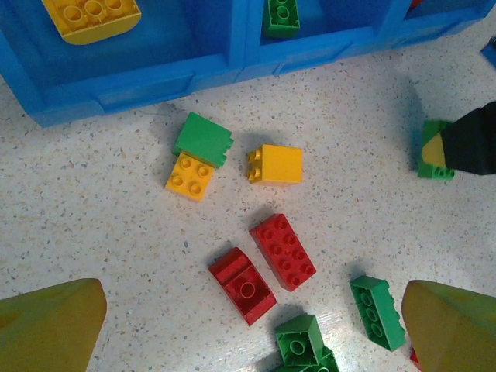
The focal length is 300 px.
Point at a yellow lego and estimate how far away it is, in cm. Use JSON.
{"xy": [276, 166], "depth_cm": 26.2}
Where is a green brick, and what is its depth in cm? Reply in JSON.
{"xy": [298, 336], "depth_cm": 26.6}
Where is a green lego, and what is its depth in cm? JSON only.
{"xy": [380, 317], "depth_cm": 27.8}
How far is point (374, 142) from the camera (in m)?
0.34
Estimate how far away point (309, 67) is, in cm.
29.3
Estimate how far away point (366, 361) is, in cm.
30.4
